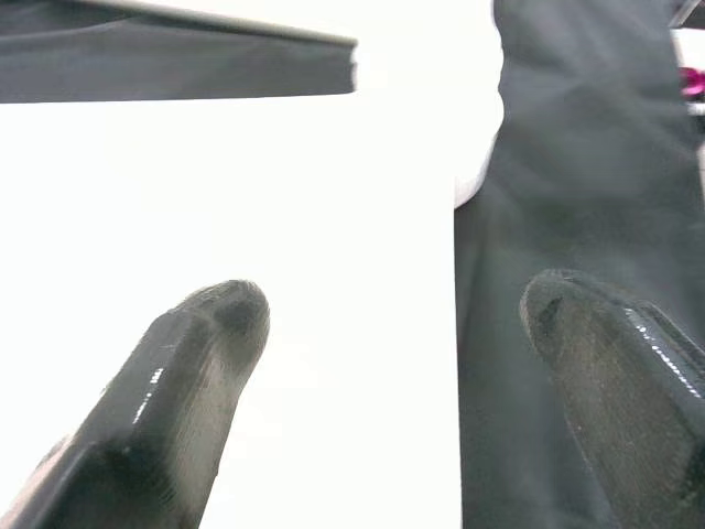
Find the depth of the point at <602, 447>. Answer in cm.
~7.5 centimetres
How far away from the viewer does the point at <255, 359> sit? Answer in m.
~0.099 metres
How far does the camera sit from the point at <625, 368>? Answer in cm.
~6.8 centimetres
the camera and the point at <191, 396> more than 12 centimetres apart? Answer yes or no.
No
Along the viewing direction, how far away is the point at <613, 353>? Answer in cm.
~7.2 centimetres
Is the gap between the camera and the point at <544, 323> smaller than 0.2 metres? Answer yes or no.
Yes
